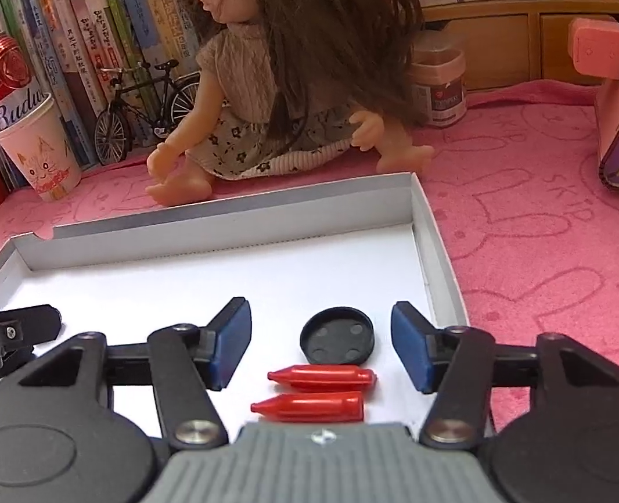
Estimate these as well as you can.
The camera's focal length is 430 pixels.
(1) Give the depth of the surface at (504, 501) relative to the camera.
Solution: The surface at (504, 501) sits about 4.4 cm away.
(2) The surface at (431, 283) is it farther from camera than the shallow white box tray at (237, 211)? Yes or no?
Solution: No.
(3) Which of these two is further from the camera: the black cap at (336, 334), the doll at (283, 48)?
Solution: It's the doll.
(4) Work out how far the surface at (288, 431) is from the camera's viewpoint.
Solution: Maybe 5.9 cm.
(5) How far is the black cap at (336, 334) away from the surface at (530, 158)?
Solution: About 19.3 cm apart.
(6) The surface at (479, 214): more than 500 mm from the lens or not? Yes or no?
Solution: No.
